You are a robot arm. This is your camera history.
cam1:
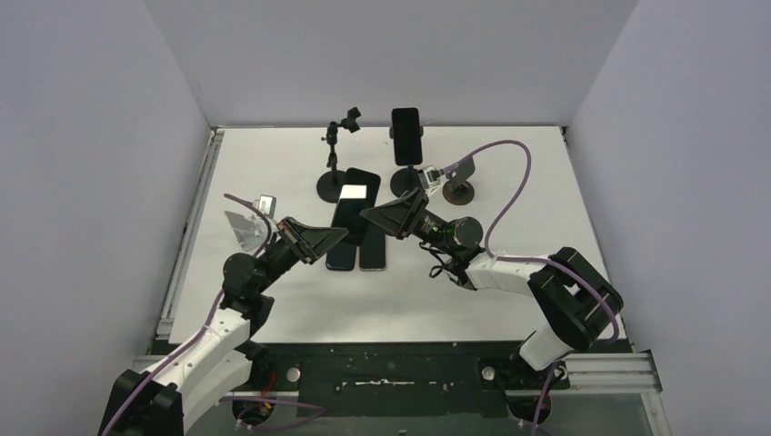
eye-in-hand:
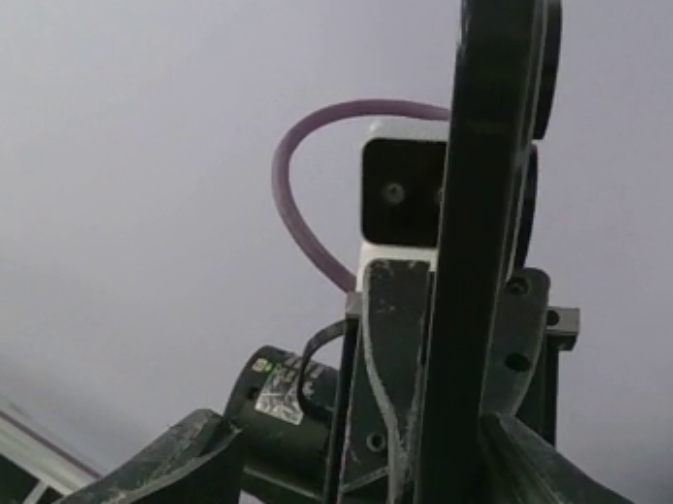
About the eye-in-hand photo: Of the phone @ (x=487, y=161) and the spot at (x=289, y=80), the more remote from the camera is the spot at (x=289, y=80).
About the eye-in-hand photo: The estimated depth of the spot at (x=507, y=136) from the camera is three inches.
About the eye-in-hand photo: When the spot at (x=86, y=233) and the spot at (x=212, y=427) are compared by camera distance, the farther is the spot at (x=86, y=233).
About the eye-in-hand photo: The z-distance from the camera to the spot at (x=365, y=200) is twelve inches.
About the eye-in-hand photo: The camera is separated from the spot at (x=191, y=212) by twenty-eight inches.
